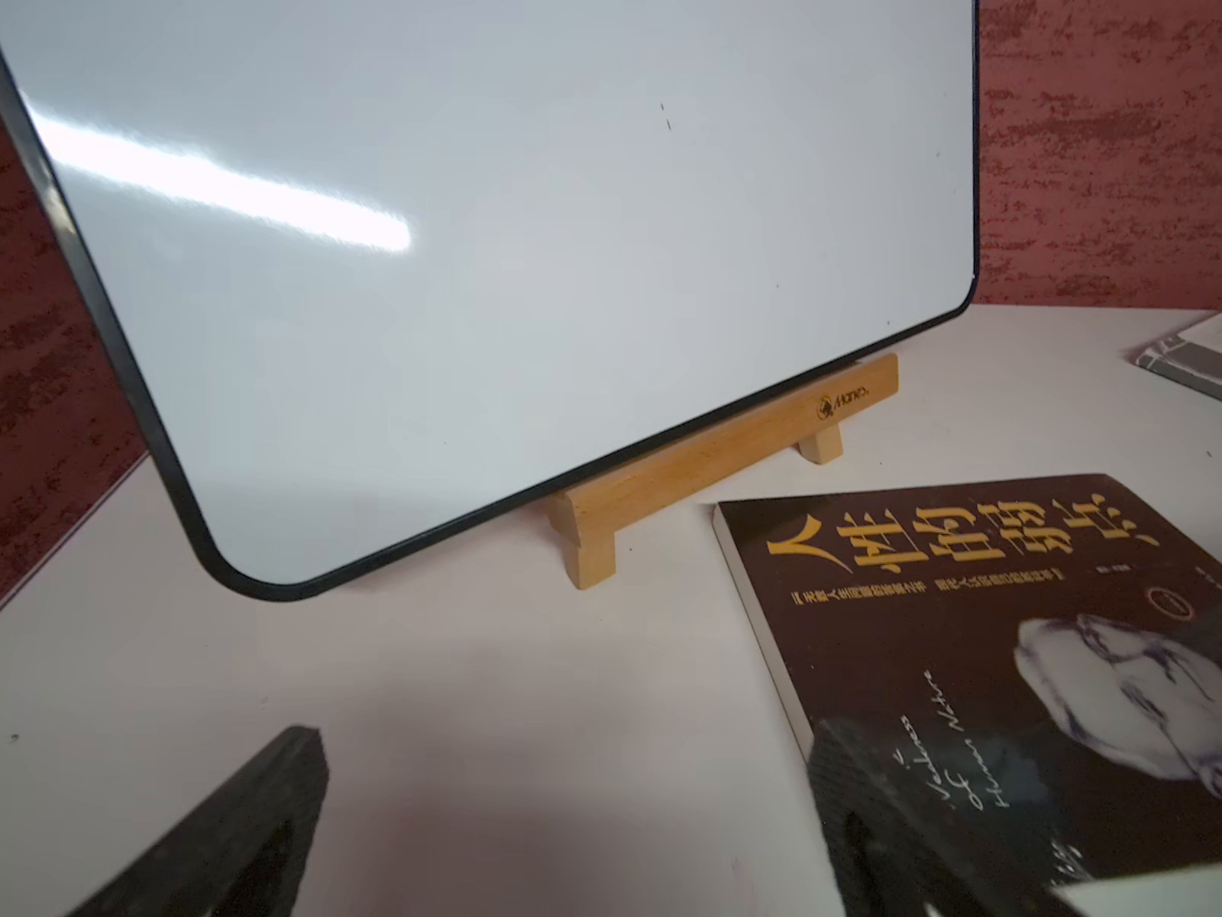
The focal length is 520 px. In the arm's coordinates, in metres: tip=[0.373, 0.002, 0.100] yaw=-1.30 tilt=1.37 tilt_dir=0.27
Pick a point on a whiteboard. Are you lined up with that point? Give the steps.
Whiteboard: pixel (454, 246)
Going straight down, the gripper lands at: (563, 895)
Error right in the image ≈ -0.038 m
Error up in the image ≈ 0.128 m
Image right, in the arm's axes = (cos(yaw), sin(yaw)) = (cos(-1.30), sin(-1.30)) = (0.267, -0.964)
Image up, in the arm's axes = (-sin(yaw), cos(yaw)) = (0.964, 0.267)
Move = error right * image right + error up * image up = -0.038 * (0.267, -0.964) + 0.128 * (0.964, 0.267) = (0.113, 0.071) m
Target = tip + move = (0.373, 0.002) + (0.113, 0.071) = (0.486, 0.073) m
Length of the move = sqrt(0.113^2 + 0.071^2) = 0.133 m
Lined up (within 0.02 m)? 0.133 >= 0.02, so no
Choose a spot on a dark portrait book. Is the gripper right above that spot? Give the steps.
Dark portrait book: pixel (1070, 676)
Going straight down, the gripper lands at: (563, 895)
Error right in the image ≈ 0.182 m
Error up in the image ≈ 0.055 m
Image right, in the arm's axes = (cos(yaw), sin(yaw)) = (cos(-1.30), sin(-1.30)) = (0.267, -0.964)
Image up, in the arm's axes = (-sin(yaw), cos(yaw)) = (0.964, 0.267)
Move = error right * image right + error up * image up = 0.182 * (0.267, -0.964) + 0.055 * (0.964, 0.267) = (0.102, -0.161) m
Target = tip + move = (0.373, 0.002) + (0.102, -0.161) = (0.475, -0.159) m
Length of the move = sqrt(0.102^2 + (-0.161)^2) = 0.191 m
Lined up (within 0.02 m)? 0.191 >= 0.02, so no
